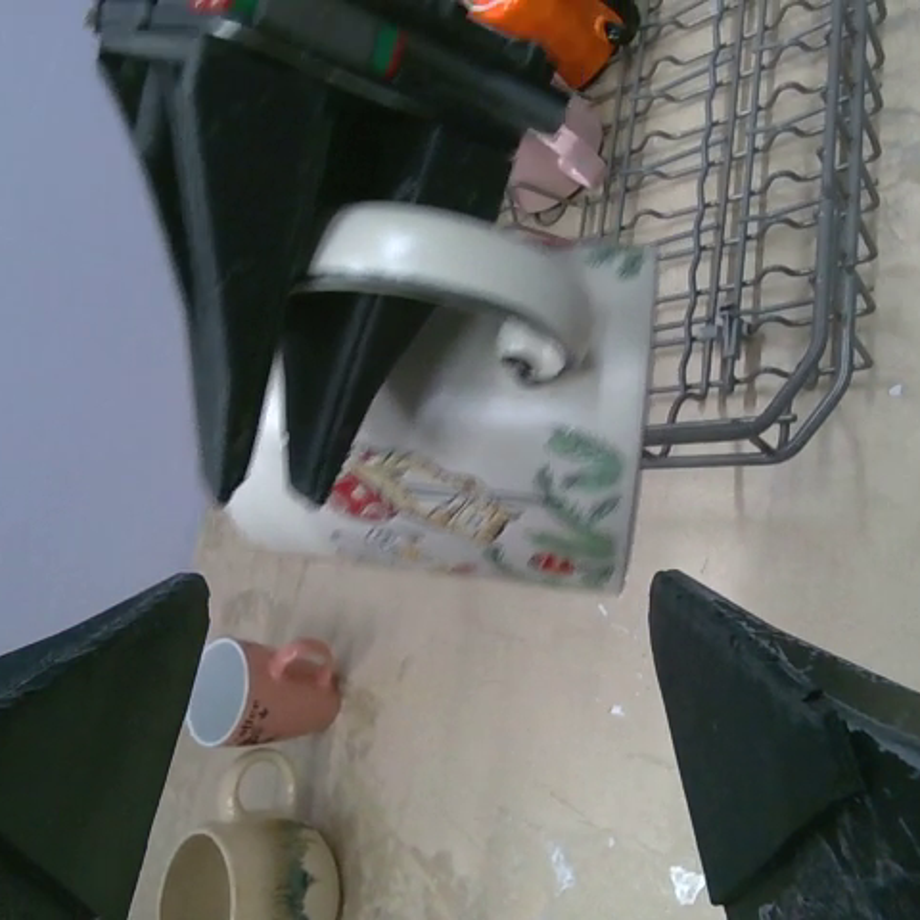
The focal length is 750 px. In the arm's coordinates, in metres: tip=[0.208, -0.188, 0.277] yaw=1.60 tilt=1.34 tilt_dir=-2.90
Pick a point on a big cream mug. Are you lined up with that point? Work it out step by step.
Big cream mug: at (478, 460)
Going straight down, the gripper lands at: (835, 704)
Error right in the picture: about 0.001 m
Error up in the picture: about 0.034 m
Picture right, in the arm's axes = (cos(yaw), sin(yaw)) = (cos(1.60), sin(1.60)) = (-0.029, 1.000)
Picture up, in the arm's axes = (-sin(yaw), cos(yaw)) = (-1.000, -0.029)
Move = error right * picture right + error up * picture up = 0.001 * (-0.029, 1.000) + 0.034 * (-1.000, -0.029) = (-0.034, 0.000) m
Target = tip + move = (0.208, -0.188) + (-0.034, 0.000) = (0.174, -0.188) m
Length of the move = sqrt((-0.034)^2 + 0.000^2) = 0.034 m
Lined up (within 0.02 m)? 0.034 >= 0.02, so no
